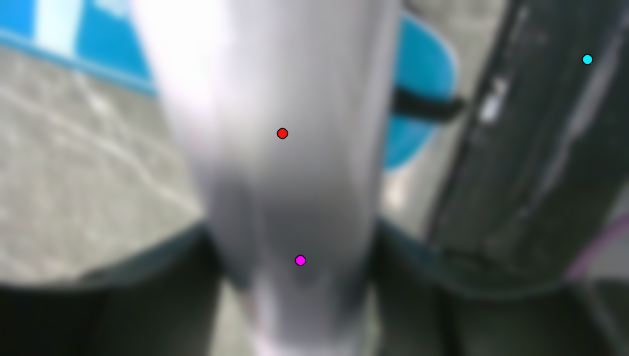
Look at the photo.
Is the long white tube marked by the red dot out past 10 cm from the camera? no
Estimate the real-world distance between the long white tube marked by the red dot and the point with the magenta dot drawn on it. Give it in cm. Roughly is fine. 4 cm
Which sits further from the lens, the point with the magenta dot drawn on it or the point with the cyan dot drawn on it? the point with the cyan dot drawn on it
